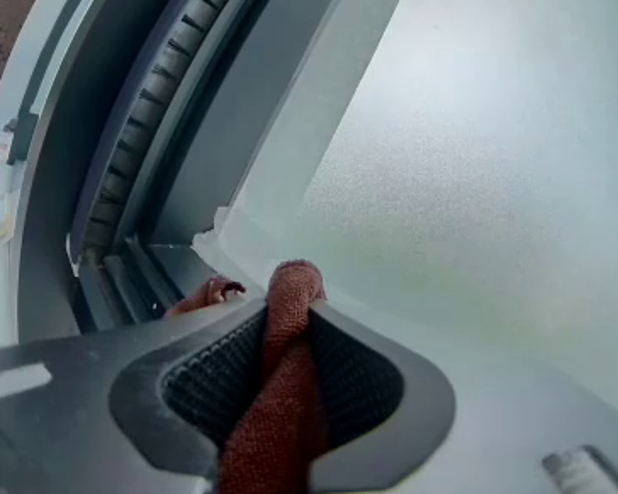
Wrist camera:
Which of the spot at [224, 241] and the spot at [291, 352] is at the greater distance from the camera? Probably the spot at [224, 241].
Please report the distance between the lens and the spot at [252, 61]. The spot at [252, 61] sits about 11.6 cm away.
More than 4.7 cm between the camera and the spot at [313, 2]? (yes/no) yes
